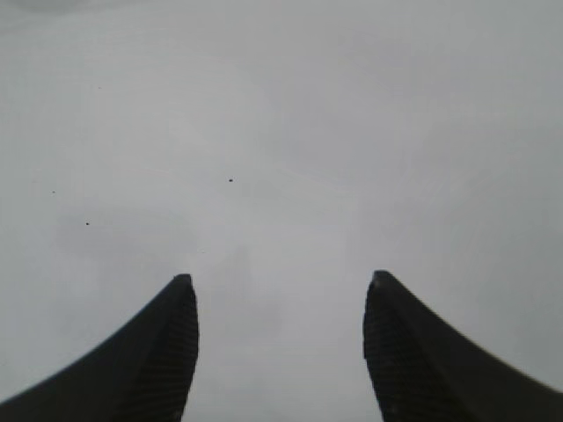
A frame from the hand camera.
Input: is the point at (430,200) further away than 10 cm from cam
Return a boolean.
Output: True
